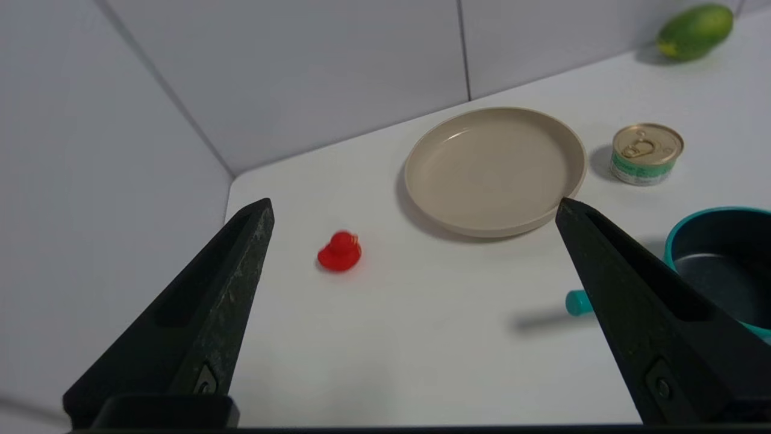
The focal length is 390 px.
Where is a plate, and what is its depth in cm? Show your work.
Position in the image: (494, 169)
Endpoints: (404, 172), (585, 172)
Apparent span = 585 - 404 = 181 px
Actual span ~ 20.6 cm
Depth = focal length * actual span / apparent span = 390 * 20.6 / 181 = 44.4 cm
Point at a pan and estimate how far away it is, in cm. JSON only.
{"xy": [723, 253], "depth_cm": 34.9}
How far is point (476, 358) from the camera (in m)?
0.355
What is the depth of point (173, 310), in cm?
7.9
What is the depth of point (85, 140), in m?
0.366
